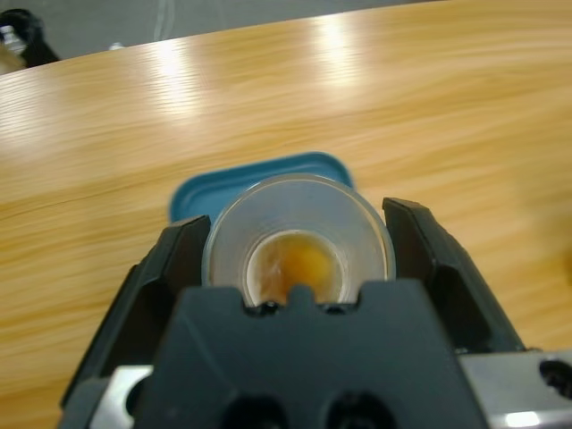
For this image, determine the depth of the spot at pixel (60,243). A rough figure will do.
Measured from the camera, the spot at pixel (60,243) is 24 centimetres away.
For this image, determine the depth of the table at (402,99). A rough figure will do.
Measured from the camera, the table at (402,99) is 28 centimetres away.
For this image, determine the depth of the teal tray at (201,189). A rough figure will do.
Measured from the camera, the teal tray at (201,189) is 25 centimetres away.
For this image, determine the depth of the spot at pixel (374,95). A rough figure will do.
Measured from the camera, the spot at pixel (374,95) is 29 centimetres away.
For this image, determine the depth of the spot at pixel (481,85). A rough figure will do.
Measured from the camera, the spot at pixel (481,85) is 29 centimetres away.
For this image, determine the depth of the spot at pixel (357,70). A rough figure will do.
Measured from the camera, the spot at pixel (357,70) is 29 centimetres away.
